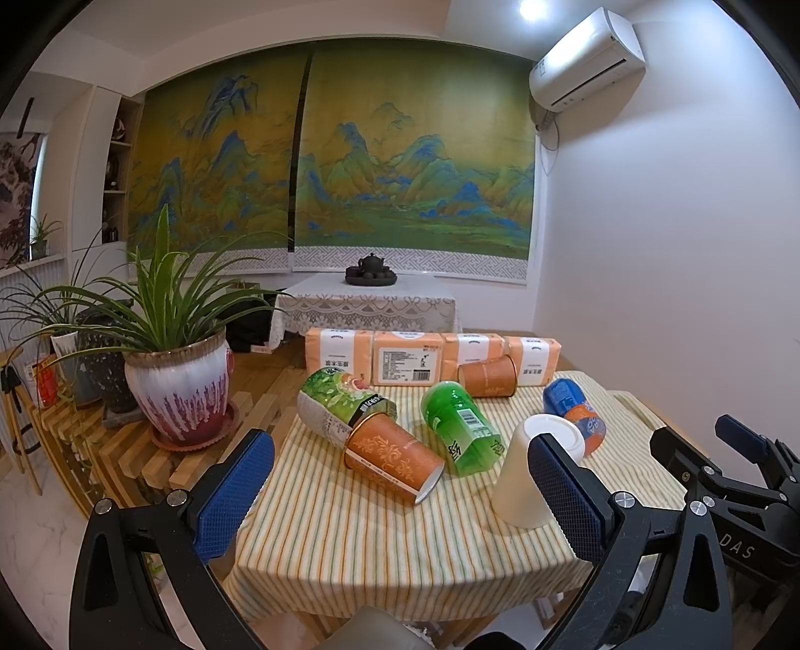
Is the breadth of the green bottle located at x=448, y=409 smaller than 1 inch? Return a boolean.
False
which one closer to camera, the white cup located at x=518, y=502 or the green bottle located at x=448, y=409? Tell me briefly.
Pretty sure it's the white cup.
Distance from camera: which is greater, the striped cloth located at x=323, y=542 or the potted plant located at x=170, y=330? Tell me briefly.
I'd go with the potted plant.
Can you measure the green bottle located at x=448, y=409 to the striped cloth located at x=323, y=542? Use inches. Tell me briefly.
Around 8.0 inches, point to point.
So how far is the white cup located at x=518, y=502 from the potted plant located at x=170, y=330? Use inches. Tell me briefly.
Around 16.9 inches, point to point.
